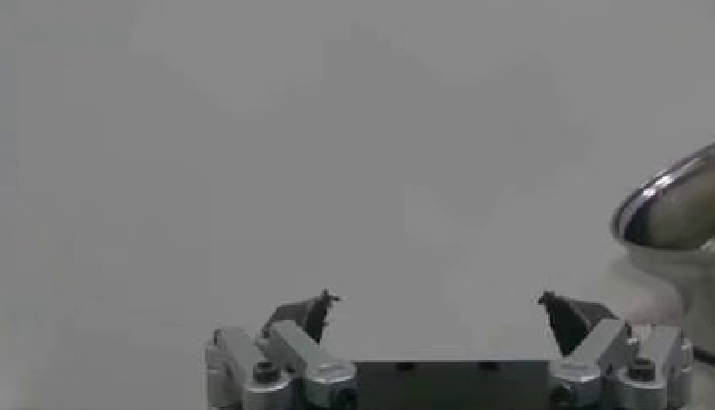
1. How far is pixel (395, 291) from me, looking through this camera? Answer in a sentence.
The image puts pixel (395, 291) at a depth of 60.4 cm.
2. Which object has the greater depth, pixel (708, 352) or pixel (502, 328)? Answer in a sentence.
Of the two, pixel (708, 352) and pixel (502, 328), the farther is pixel (502, 328).
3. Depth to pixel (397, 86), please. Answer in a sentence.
Pixel (397, 86) has a depth from the camera of 57.4 cm.
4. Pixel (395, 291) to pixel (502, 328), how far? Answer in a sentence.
The real-world distance between pixel (395, 291) and pixel (502, 328) is approximately 12.1 cm.
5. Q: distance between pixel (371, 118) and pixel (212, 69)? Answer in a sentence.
A string stretched from pixel (371, 118) to pixel (212, 69) would measure 16.8 cm.
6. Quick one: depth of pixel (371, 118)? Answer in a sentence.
Pixel (371, 118) is at a depth of 57.9 cm.
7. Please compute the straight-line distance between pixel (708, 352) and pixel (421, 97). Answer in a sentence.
Measured in 3D, the distance from pixel (708, 352) to pixel (421, 97) is 35.6 cm.
